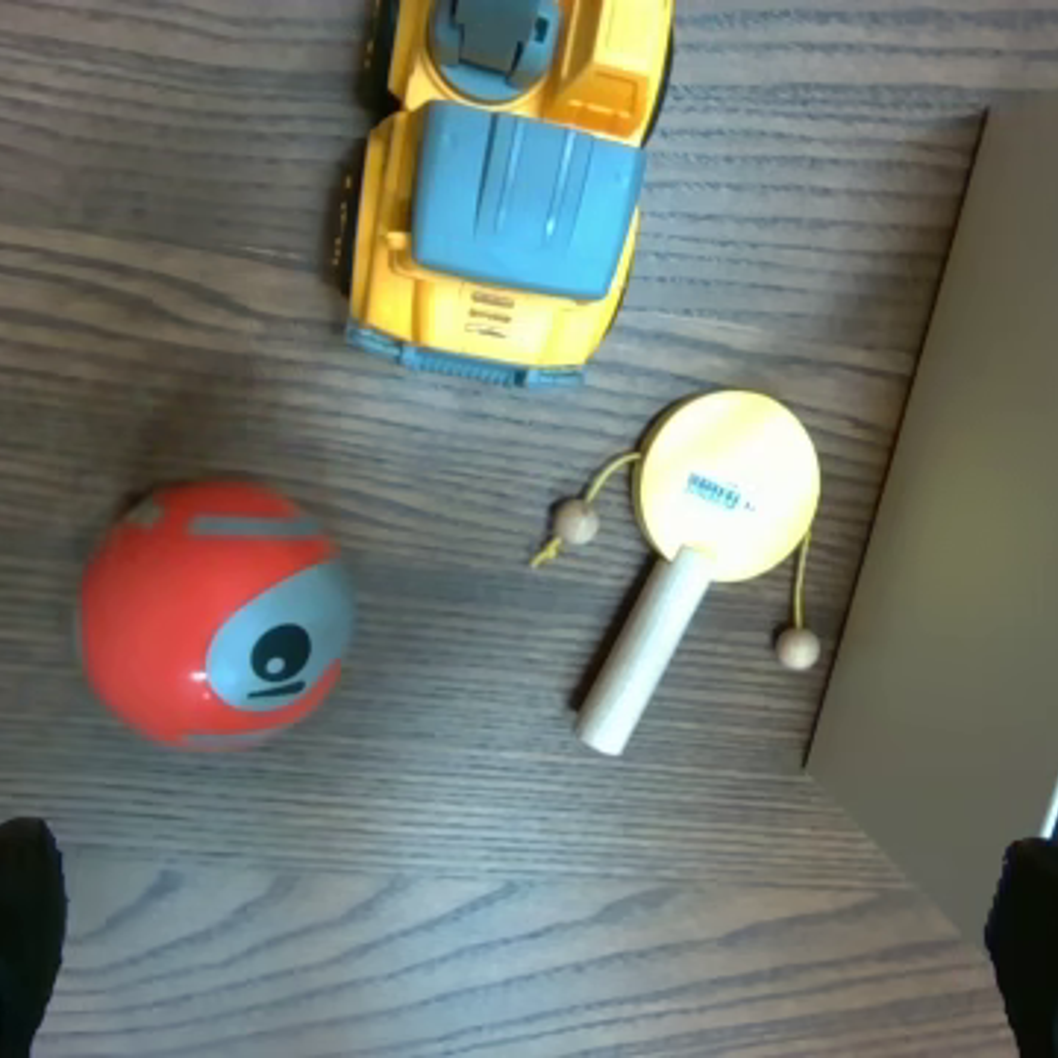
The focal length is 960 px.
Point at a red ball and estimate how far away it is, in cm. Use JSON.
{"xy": [218, 592], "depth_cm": 18.6}
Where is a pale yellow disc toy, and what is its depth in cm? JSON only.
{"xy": [727, 483], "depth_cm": 24.8}
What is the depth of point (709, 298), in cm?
24.6
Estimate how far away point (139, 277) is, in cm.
22.0
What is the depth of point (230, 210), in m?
0.22
